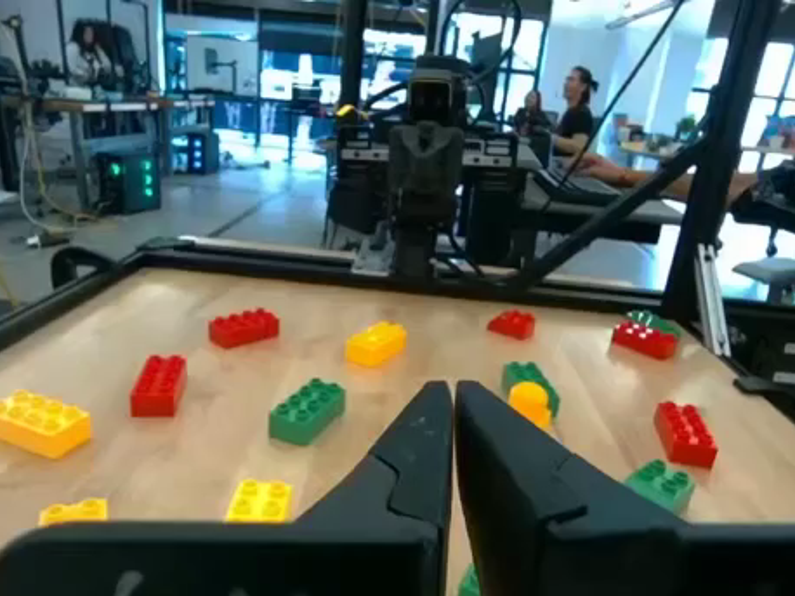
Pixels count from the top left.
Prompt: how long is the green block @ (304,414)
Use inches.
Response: 2.6 inches

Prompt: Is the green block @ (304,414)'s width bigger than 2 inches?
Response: no

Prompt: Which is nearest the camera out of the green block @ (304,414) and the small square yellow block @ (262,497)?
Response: the small square yellow block

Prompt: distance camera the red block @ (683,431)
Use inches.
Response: 17.5 inches

